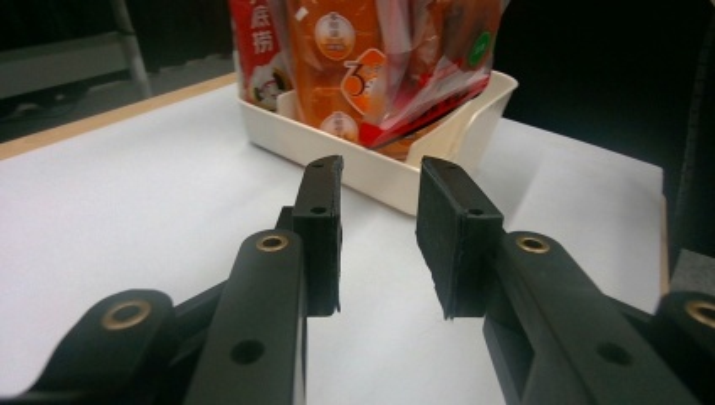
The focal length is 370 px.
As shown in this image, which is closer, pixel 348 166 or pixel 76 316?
pixel 76 316

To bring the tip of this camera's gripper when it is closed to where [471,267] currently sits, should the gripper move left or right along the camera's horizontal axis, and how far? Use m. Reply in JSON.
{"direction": "right", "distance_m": 0.017}

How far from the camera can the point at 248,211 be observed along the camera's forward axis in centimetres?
29.7

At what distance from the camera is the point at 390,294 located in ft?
0.797

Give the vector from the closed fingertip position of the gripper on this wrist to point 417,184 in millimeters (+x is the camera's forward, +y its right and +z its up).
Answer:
(164, 40, 9)

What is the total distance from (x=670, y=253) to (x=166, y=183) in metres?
0.441

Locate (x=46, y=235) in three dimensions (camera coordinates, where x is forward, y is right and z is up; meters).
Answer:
(0.260, -0.222, -0.023)

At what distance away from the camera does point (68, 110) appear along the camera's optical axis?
1.747m

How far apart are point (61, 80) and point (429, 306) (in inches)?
70.81

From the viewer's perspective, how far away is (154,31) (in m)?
2.072

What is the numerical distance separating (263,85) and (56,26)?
6.617 ft

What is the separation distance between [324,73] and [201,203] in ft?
0.488

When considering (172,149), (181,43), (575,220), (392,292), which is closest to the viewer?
(392,292)

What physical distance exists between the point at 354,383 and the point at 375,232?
121 mm

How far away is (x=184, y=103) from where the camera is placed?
44.5 cm

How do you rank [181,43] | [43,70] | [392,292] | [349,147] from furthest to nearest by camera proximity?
[181,43] → [43,70] → [349,147] → [392,292]

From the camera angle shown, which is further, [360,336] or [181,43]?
[181,43]

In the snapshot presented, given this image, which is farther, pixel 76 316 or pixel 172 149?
pixel 172 149

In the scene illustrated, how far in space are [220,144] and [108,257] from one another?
0.162 meters

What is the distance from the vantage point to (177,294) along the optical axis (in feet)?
0.754

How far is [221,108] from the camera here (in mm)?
440

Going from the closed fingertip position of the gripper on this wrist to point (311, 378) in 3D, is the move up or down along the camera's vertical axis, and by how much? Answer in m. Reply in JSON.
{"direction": "down", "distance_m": 0.098}

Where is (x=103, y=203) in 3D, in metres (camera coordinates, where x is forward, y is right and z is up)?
(0.291, -0.203, 0.000)

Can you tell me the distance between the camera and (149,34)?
6.748 feet

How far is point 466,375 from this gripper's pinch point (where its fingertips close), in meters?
0.149

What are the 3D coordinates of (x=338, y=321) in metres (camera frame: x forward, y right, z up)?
(0.224, -0.012, -0.072)

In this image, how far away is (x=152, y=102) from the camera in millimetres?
459
